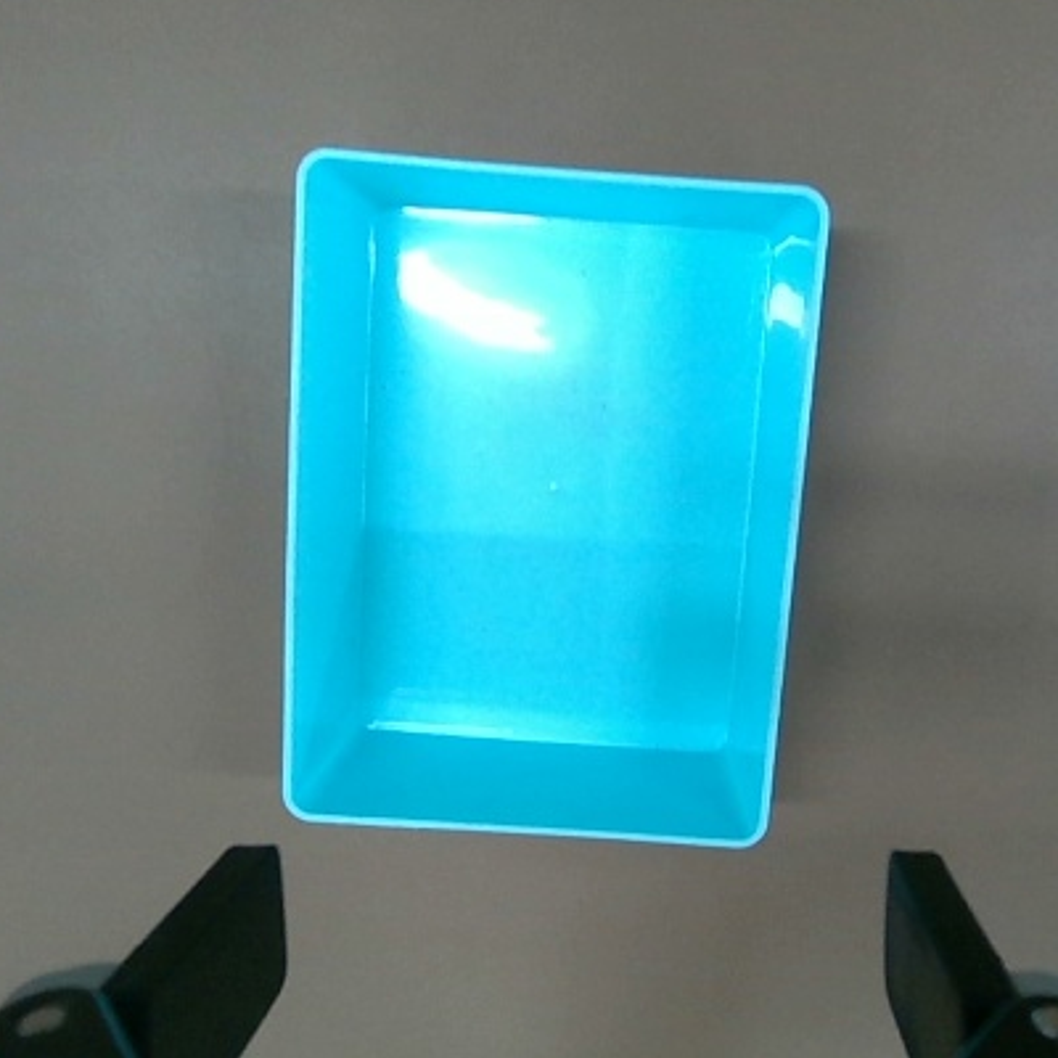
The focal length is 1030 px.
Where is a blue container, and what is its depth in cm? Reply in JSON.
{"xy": [548, 514], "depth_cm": 58.7}
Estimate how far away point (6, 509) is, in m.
0.58
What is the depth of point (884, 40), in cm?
55.0
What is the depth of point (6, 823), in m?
0.61
